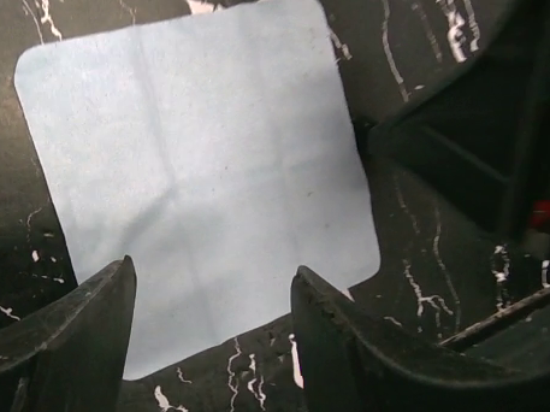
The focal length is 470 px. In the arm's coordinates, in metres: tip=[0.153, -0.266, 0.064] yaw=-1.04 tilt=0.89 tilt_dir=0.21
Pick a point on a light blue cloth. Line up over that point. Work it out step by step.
Light blue cloth: at (194, 136)
Spot straight below the gripper: (168, 256)
Offset right in the image ≈ 0.011 m
Offset up in the image ≈ 0.049 m
Image right, in the arm's axes = (cos(yaw), sin(yaw)) = (cos(-1.04), sin(-1.04)) = (0.506, -0.862)
Image up, in the arm's axes = (-sin(yaw), cos(yaw)) = (0.862, 0.506)
Move = offset right × image right + offset up × image up = 0.011 × (0.506, -0.862) + 0.049 × (0.862, 0.506) = (0.048, 0.015) m
New position = tip + move = (0.153, -0.266) + (0.048, 0.015) = (0.201, -0.251) m
Distance to move = √(0.048² + 0.015²) = 0.050 m
Lined up to begin with (within 0.02 m)? 0.050 ≥ 0.02, so no
